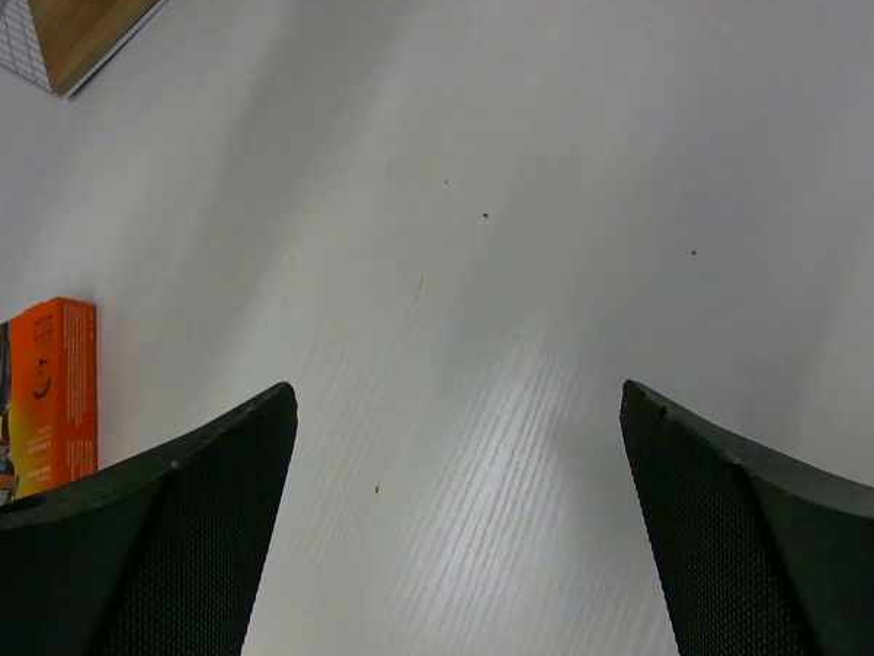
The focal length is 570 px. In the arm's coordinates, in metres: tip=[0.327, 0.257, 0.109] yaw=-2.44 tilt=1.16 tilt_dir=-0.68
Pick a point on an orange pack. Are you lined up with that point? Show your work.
Orange pack: pixel (50, 341)
Spot straight below the gripper: (553, 424)
Offset right in the picture ≈ -0.313 m
Offset up in the picture ≈ 0.062 m
Picture right, in the arm's axes = (cos(yaw), sin(yaw)) = (cos(-2.44), sin(-2.44)) = (-0.764, -0.645)
Picture up, in the arm's axes = (-sin(yaw), cos(yaw)) = (0.645, -0.764)
Move = offset right * picture right + offset up * picture up = -0.313 * (-0.764, -0.645) + 0.062 * (0.645, -0.764) = (0.279, 0.155) m
New position = tip + move = (0.327, 0.257) + (0.279, 0.155) = (0.606, 0.412) m
Distance to move = sqrt(0.279^2 + 0.155^2) = 0.319 m
Lined up (within 0.02 m)? 0.319 >= 0.02, so no
